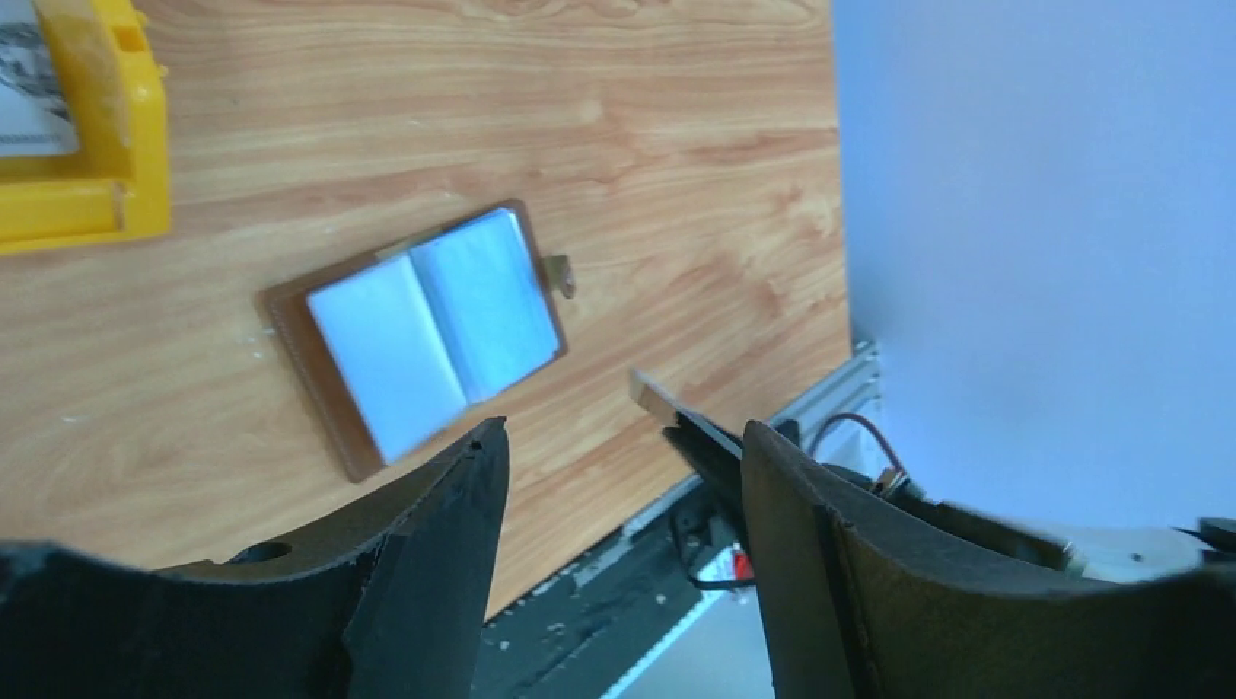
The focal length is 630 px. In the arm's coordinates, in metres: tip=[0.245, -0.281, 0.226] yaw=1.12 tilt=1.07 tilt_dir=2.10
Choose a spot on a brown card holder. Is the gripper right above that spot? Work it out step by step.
Brown card holder: at (284, 299)
Where the gripper would land: (302, 365)
Error right in the image ≈ -0.008 m
Error up in the image ≈ 0.031 m
Image right, in the arm's axes = (cos(yaw), sin(yaw)) = (cos(1.12), sin(1.12)) = (0.436, 0.900)
Image up, in the arm's axes = (-sin(yaw), cos(yaw)) = (-0.900, 0.436)
Move = error right * image right + error up * image up = -0.008 * (0.436, 0.900) + 0.031 * (-0.900, 0.436) = (-0.031, 0.006) m
Goal = tip + move = (0.245, -0.281) + (-0.031, 0.006) = (0.214, -0.275) m
Length of the move = sqrt((-0.031)^2 + 0.006^2) = 0.032 m
Lined up (within 0.02 m)? 0.032 >= 0.02, so no
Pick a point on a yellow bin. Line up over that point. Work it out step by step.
Yellow bin: at (83, 197)
Where the gripper would land: (302, 365)
Error right in the image ≈ -0.081 m
Error up in the image ≈ 0.063 m
Image right, in the arm's axes = (cos(yaw), sin(yaw)) = (cos(1.12), sin(1.12)) = (0.436, 0.900)
Image up, in the arm's axes = (-sin(yaw), cos(yaw)) = (-0.900, 0.436)
Move = error right * image right + error up * image up = -0.081 * (0.436, 0.900) + 0.063 * (-0.900, 0.436) = (-0.092, -0.045) m
Goal = tip + move = (0.245, -0.281) + (-0.092, -0.045) = (0.153, -0.326) m
Length of the move = sqrt((-0.092)^2 + (-0.045)^2) = 0.102 m
Lined up before moving (within 0.02 m)? 0.102 >= 0.02, so no
